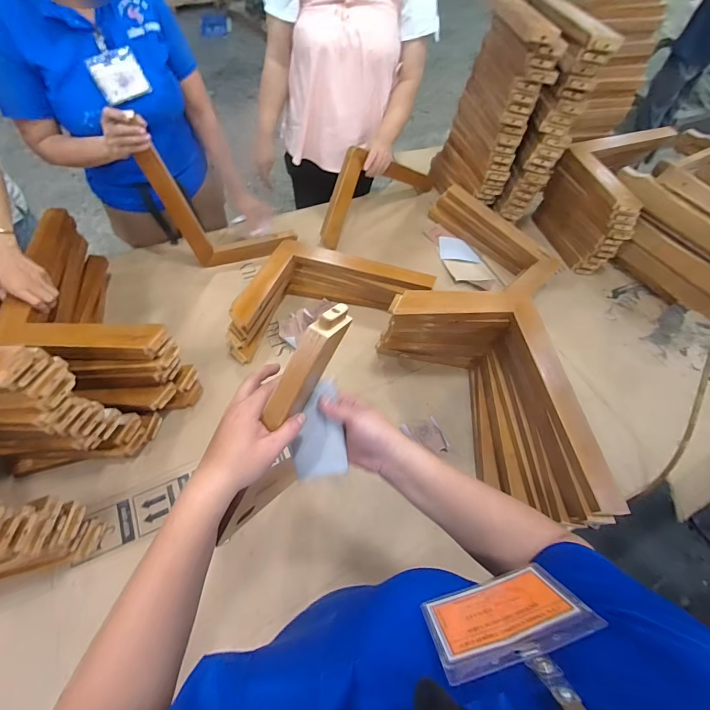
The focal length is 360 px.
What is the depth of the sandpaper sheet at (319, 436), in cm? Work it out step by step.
Endpoints: (322, 379), (337, 475)
True span ≈ 11.8 cm
Span in the image = √((337 - 322)² + (475 - 379)²) = 97 px
Distance = focal length · true span / span in the image = 360 · 11.8 / 97 = 43.8 cm
